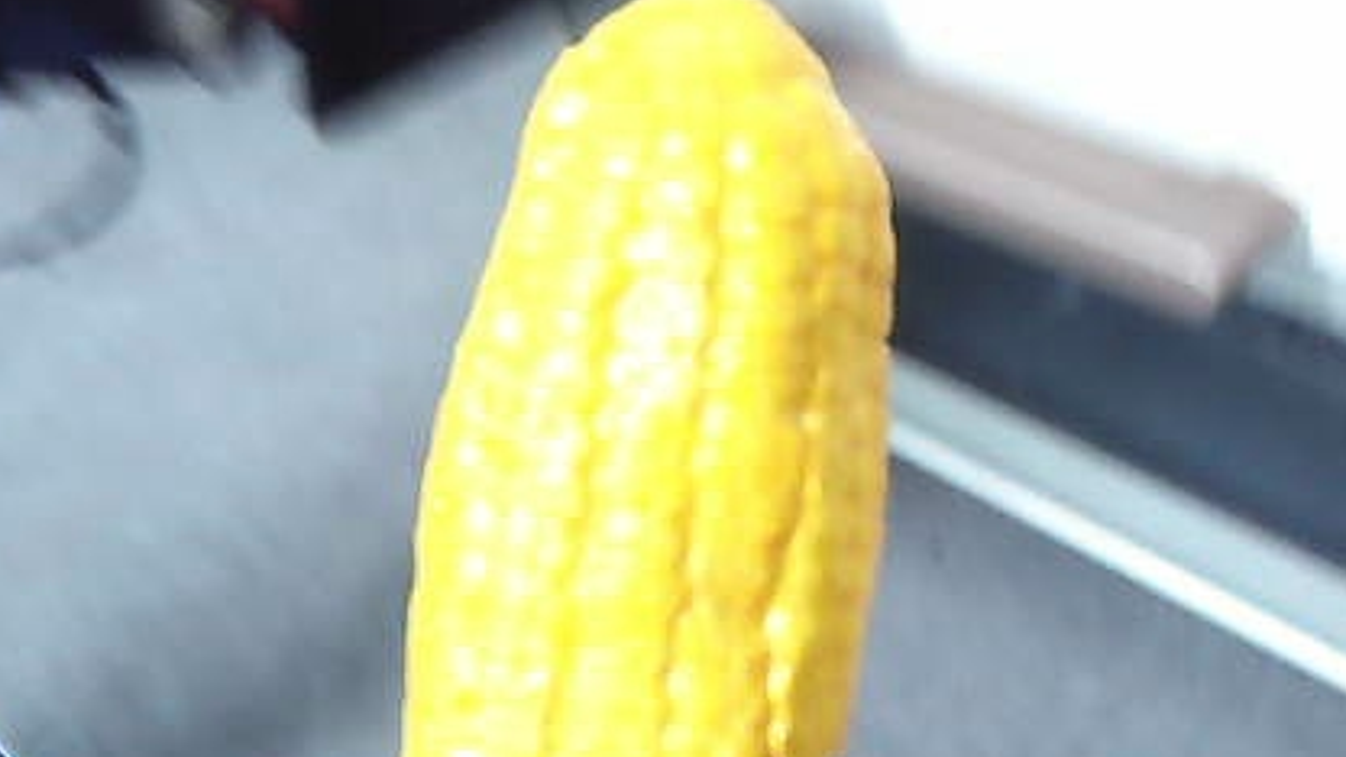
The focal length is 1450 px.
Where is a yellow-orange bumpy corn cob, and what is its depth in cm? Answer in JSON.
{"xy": [648, 629], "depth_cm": 10.9}
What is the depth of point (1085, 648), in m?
0.435
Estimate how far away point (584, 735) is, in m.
0.110
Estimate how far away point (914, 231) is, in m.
0.362
